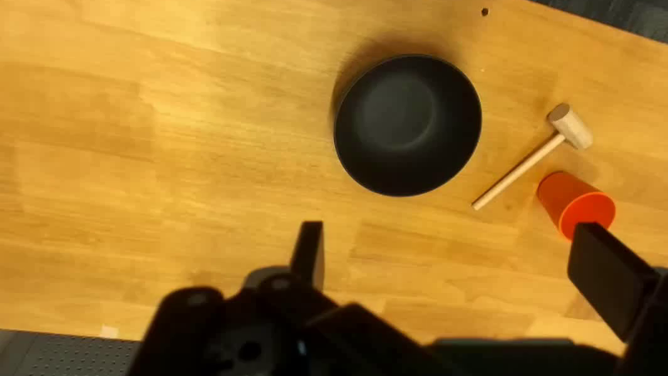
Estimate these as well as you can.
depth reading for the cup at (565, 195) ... 0.599 m
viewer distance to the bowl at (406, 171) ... 0.593 m
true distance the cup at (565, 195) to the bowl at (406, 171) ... 0.217 m
